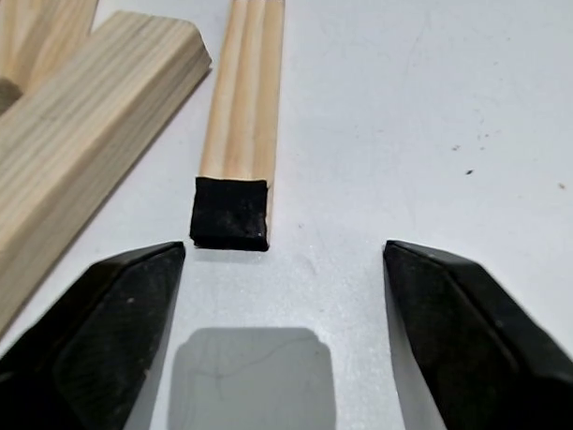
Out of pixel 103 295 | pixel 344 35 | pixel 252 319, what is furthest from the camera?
pixel 344 35

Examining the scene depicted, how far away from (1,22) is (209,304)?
164 millimetres

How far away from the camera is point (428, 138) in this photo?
0.12 meters

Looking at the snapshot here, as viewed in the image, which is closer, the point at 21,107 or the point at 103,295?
the point at 103,295

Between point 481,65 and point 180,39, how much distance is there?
13.6 cm

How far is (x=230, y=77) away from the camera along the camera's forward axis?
12.3cm

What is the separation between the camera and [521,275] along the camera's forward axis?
98 millimetres

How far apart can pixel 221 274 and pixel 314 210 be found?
0.04 m

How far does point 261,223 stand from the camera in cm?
9.6

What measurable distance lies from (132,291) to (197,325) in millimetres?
30

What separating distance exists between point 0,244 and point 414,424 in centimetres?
13.1

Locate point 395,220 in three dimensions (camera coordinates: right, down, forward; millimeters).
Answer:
(41, 2, 106)

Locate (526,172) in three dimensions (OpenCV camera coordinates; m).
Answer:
(0.095, -0.017, 0.115)

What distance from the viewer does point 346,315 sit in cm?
9.2

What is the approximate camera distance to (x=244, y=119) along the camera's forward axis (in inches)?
4.51

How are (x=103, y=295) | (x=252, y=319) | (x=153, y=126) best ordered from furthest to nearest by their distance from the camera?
(x=153, y=126) → (x=252, y=319) → (x=103, y=295)

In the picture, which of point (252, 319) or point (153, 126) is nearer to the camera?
point (252, 319)

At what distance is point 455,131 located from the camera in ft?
0.40

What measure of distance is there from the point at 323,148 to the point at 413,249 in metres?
0.06

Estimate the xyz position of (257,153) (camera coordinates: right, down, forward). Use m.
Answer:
(-0.011, -0.023, 0.107)

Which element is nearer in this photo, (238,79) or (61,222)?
(61,222)

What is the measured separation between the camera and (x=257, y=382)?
84 mm

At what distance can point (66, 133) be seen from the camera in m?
0.10
